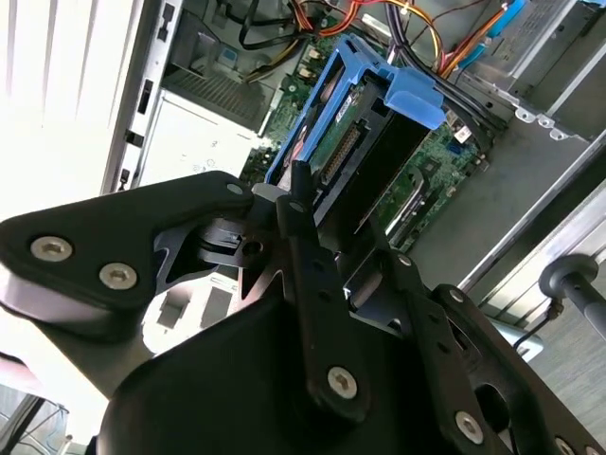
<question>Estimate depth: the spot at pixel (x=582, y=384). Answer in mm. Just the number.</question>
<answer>2011</answer>
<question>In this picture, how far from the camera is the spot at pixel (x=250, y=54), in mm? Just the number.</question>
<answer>404</answer>
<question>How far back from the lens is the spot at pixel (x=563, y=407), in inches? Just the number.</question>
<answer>3.5</answer>
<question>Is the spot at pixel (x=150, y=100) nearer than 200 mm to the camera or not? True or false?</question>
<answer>False.</answer>
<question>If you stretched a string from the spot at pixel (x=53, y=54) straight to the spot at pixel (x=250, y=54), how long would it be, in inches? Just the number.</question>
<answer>8.9</answer>
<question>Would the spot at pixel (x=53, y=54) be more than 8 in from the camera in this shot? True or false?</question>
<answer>True.</answer>
